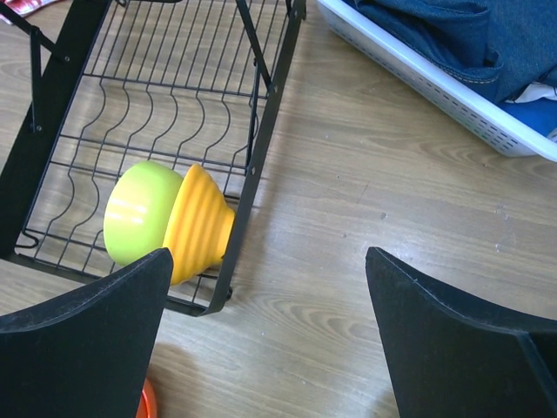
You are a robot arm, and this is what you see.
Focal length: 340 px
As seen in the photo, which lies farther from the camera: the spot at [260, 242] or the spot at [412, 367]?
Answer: the spot at [260, 242]
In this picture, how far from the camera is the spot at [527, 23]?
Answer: Somewhere near 272 mm.
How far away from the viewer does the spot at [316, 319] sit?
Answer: Around 365 mm.
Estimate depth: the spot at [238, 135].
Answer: It's about 425 mm away.
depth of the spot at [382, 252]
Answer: 133 mm, roughly.
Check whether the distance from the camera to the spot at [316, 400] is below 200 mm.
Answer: no
